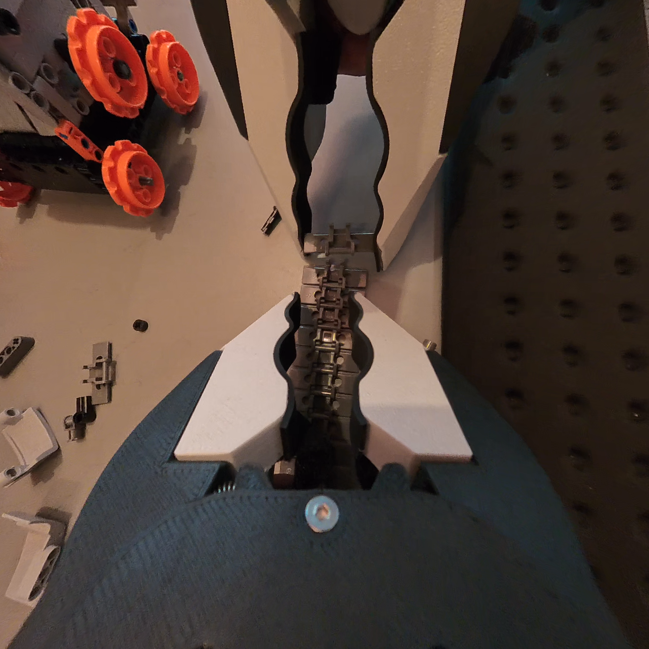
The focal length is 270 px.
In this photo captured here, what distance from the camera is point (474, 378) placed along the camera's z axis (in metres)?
0.13

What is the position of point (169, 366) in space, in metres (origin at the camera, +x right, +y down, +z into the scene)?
(-0.096, 0.026, 0.169)

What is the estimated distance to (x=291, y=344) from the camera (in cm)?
10.6

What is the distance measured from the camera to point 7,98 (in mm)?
139

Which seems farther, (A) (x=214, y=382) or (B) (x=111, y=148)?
(B) (x=111, y=148)

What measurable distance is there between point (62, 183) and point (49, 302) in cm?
7.9

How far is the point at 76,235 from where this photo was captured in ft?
0.64

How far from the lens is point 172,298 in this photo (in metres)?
0.18

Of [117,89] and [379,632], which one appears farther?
[117,89]

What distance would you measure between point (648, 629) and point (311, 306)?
7.39 inches

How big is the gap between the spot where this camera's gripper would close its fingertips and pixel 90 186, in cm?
16.6

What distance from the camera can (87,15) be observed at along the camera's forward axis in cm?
12.6

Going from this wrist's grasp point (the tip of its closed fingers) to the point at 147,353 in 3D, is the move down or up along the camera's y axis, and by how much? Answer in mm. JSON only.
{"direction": "down", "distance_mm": 34}

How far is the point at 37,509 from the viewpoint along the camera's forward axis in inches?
6.48

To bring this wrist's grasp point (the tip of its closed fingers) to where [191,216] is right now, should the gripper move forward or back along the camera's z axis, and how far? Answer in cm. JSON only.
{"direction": "forward", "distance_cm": 3.2}

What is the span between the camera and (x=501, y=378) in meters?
0.12

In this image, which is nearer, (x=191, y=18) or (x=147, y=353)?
(x=147, y=353)

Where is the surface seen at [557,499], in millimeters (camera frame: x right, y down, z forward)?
(47, 35, 54)

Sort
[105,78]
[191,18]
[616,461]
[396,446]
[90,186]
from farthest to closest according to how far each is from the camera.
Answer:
[191,18], [90,186], [105,78], [616,461], [396,446]

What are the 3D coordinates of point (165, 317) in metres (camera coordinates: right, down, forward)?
(-0.102, -0.004, 0.175)

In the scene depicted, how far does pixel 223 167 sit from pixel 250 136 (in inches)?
3.43

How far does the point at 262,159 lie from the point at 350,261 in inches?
2.73

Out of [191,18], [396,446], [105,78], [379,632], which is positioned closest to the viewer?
[379,632]

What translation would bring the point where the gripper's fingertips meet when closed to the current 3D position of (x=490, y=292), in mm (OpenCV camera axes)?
(80, 0, -21)

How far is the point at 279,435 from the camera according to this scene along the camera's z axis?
0.07 metres

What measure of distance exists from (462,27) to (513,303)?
0.10 m

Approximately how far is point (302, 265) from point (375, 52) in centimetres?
10.1
